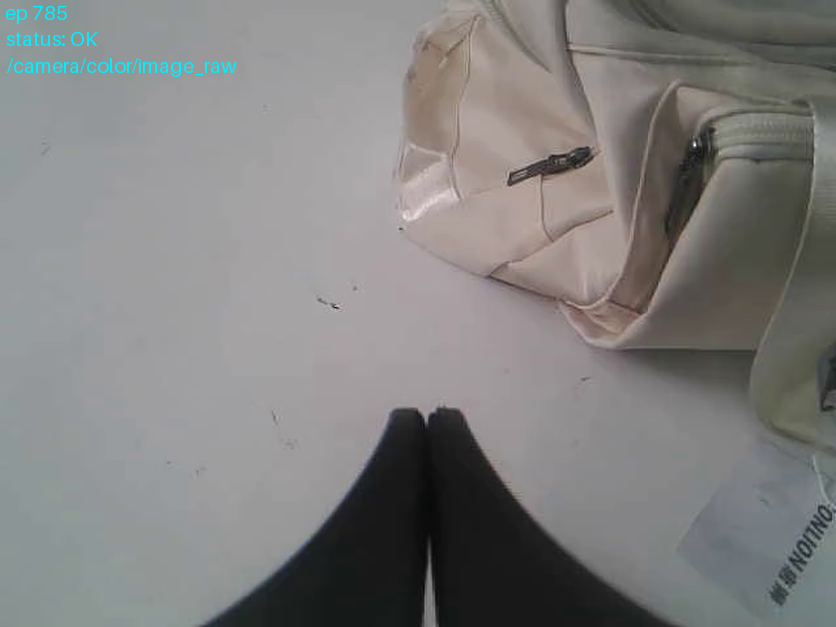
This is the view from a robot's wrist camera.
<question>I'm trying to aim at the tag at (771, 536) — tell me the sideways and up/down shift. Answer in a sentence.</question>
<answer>You'd go 12.2 cm right and 8.9 cm down.</answer>
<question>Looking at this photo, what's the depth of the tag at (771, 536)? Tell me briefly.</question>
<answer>About 22.6 cm.</answer>
